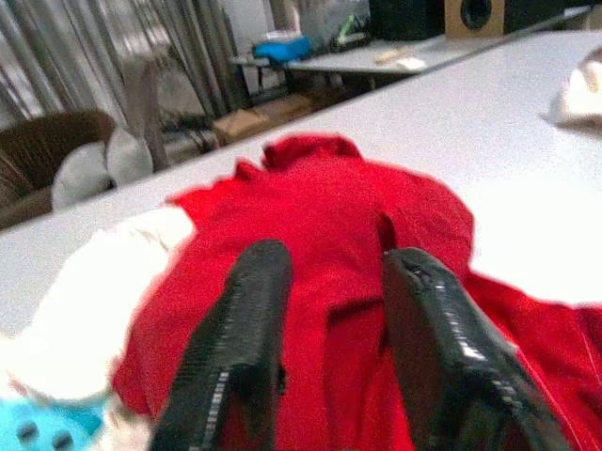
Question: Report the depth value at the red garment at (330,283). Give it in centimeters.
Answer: ~18 centimeters

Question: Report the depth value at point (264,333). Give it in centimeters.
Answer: ~6 centimeters

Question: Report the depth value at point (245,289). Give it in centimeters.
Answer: ~7 centimeters

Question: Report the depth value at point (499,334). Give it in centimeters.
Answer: ~6 centimeters

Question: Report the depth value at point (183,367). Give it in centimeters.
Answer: ~6 centimeters

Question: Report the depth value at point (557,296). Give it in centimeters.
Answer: ~28 centimeters

